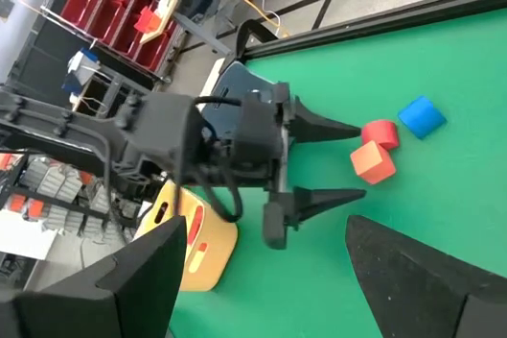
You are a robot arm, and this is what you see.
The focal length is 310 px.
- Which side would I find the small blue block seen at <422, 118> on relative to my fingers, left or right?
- Hmm, right.
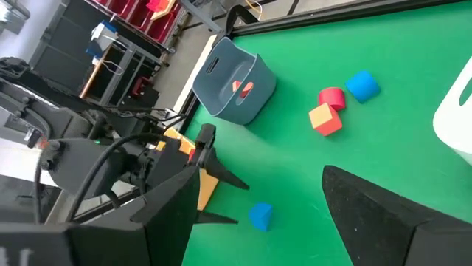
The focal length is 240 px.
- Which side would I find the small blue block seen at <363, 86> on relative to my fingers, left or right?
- Hmm, right.
